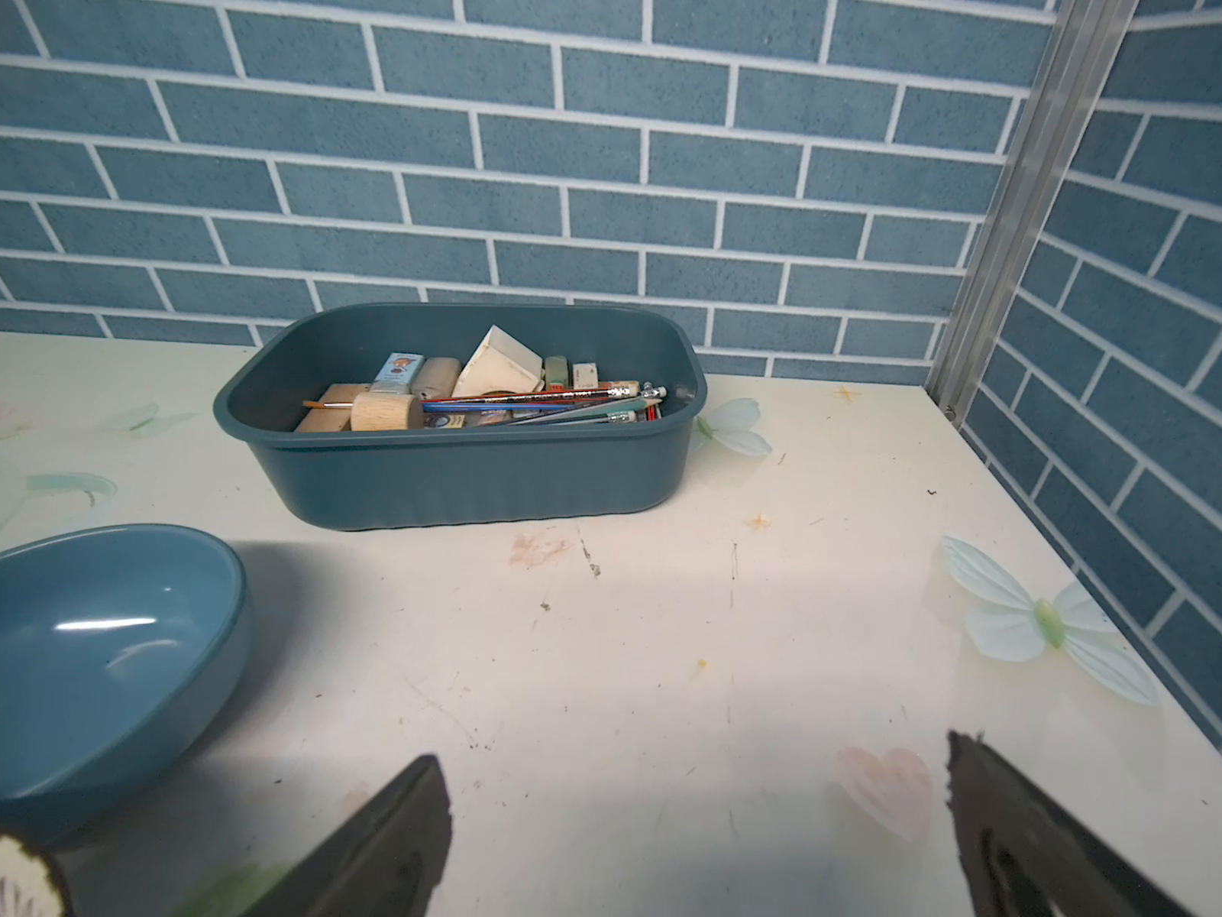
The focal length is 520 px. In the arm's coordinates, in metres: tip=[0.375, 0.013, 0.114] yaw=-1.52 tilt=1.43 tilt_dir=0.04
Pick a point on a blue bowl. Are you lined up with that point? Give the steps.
Blue bowl: at (83, 659)
Where the gripper would land, going straight down: below the image
Offset right in the image ≈ -0.231 m
Offset up in the image ≈ 0.077 m
Image right, in the arm's axes = (cos(yaw), sin(yaw)) = (cos(-1.52), sin(-1.52)) = (0.051, -0.999)
Image up, in the arm's axes = (-sin(yaw), cos(yaw)) = (0.999, 0.051)
Move = offset right × image right + offset up × image up = -0.231 × (0.051, -0.999) + 0.077 × (0.999, 0.051) = (0.065, 0.235) m
New position = tip + move = (0.375, 0.013) + (0.065, 0.235) = (0.440, 0.248) m
Length of the move = √(0.065² + 0.235²) = 0.244 m
Lined up (within 0.02 m)? 0.244 ≥ 0.02, so no
